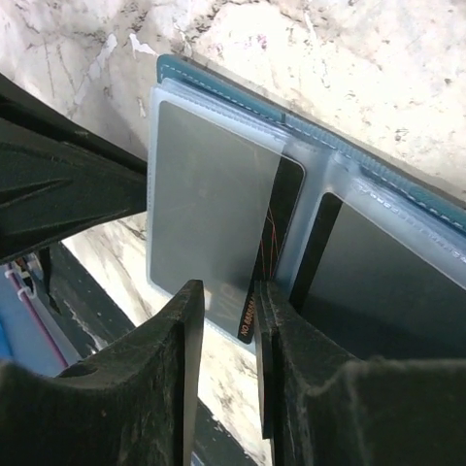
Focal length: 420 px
**Question:** Left or right of the gripper: the black credit card at pixel (374,296)?
**Answer:** Right

